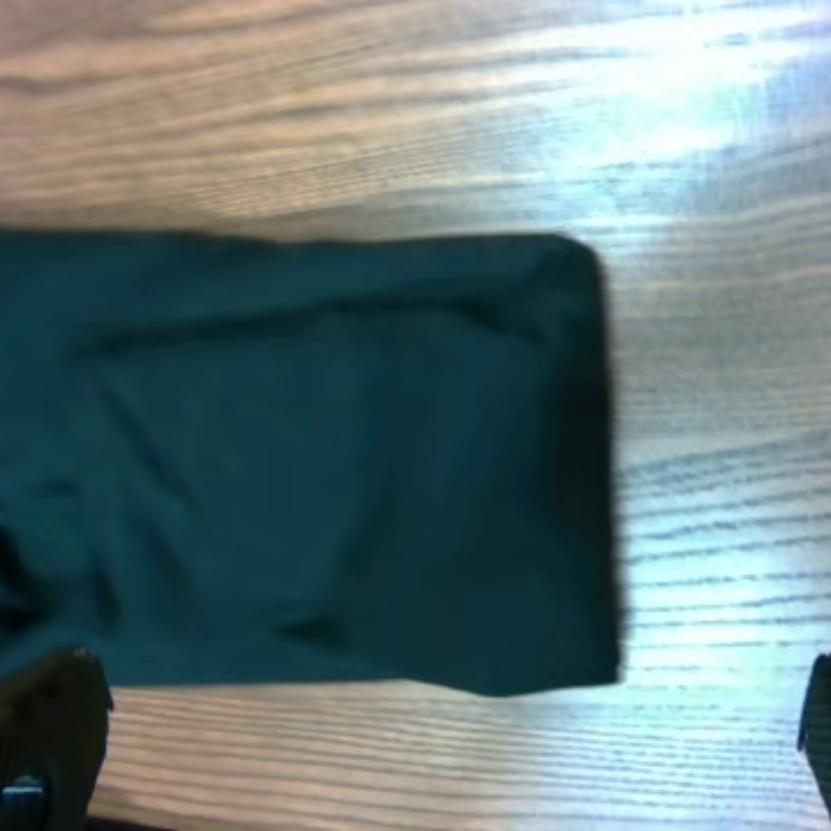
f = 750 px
forward gap from the fingertips along the gripper's pointing direction to the dark fabric at pixel column 213, row 458: 20 cm
left or right from the gripper to the dark fabric at pixel column 213, row 458: left
